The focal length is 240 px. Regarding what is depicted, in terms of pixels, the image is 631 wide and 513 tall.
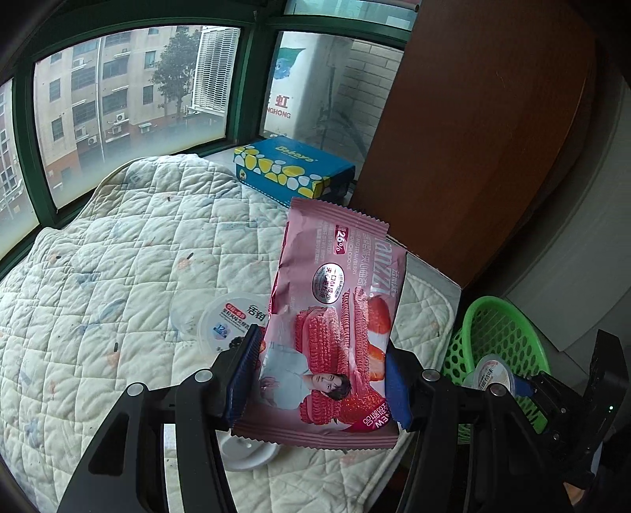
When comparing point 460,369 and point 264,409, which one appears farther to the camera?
point 460,369

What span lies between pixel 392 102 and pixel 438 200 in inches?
7.49

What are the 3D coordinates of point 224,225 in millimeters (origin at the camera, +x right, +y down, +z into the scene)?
(-159, -75, 402)

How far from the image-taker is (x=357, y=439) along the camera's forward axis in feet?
0.262

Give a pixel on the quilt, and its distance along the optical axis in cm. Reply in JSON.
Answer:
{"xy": [118, 257], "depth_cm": 30.6}

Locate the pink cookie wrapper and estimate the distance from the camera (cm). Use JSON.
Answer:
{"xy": [335, 324], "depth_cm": 9.9}

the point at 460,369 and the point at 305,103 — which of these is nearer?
the point at 460,369

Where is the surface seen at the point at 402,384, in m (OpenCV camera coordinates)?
(0.031, 0.041, 0.075)

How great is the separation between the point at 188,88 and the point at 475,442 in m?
0.771

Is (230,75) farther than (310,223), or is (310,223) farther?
(230,75)

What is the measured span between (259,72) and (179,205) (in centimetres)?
47.6

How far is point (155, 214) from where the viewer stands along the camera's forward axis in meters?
0.390

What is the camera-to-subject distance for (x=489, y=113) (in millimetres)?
242

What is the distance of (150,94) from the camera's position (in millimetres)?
371

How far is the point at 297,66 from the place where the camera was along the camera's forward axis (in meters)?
0.674

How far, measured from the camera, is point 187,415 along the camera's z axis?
5.3 centimetres

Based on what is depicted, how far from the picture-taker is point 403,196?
417mm

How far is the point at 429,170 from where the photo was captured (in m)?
0.360

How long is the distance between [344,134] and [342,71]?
32.8 cm
